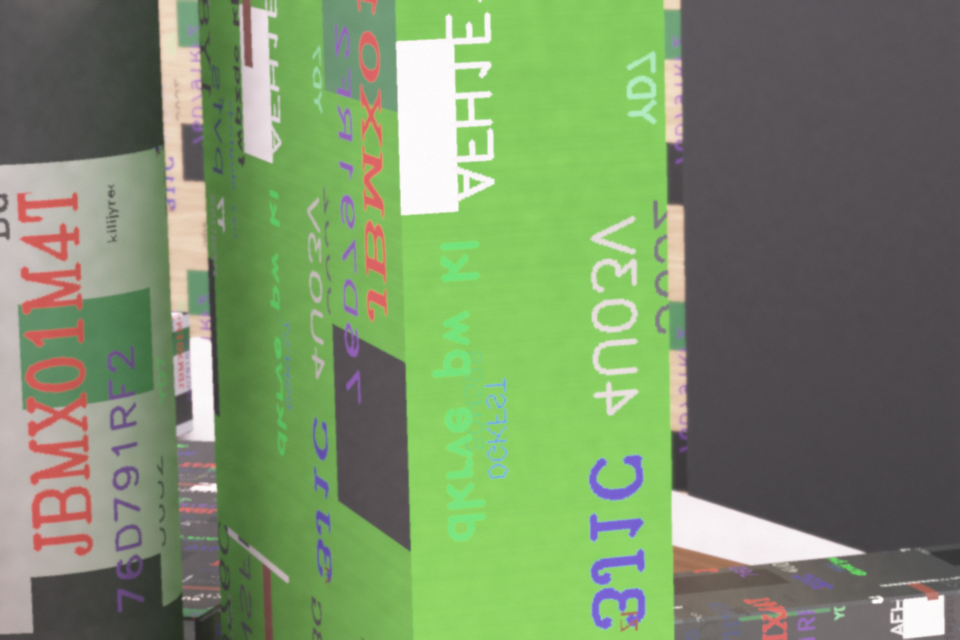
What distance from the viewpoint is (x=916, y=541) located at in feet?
4.75

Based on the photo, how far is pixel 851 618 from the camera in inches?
32.09

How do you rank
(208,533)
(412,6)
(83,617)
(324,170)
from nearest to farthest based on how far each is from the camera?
(412,6) → (324,170) → (83,617) → (208,533)

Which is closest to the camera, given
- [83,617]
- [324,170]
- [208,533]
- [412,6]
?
[412,6]

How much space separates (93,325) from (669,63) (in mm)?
2677

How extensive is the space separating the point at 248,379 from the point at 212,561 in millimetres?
118

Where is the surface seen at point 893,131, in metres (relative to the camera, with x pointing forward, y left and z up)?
(1.433, -0.172, 0.079)

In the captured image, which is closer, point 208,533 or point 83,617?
point 83,617

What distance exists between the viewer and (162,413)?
82.1cm

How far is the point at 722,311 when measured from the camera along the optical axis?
156.2 centimetres

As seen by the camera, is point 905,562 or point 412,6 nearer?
point 412,6

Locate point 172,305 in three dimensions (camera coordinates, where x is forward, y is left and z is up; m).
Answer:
(3.806, 0.341, 0.016)

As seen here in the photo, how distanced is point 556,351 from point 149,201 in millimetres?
141

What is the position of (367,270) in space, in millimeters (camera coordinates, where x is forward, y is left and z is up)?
(722, 24, 10)

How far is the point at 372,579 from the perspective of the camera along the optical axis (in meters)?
0.74

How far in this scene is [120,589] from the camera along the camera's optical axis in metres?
0.81

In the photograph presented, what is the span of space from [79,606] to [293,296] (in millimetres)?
92

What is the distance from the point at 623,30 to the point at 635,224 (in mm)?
40

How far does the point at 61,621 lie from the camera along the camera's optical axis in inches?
31.67

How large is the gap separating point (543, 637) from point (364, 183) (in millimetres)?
102

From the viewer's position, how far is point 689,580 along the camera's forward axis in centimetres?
84.0

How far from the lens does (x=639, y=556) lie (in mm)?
723
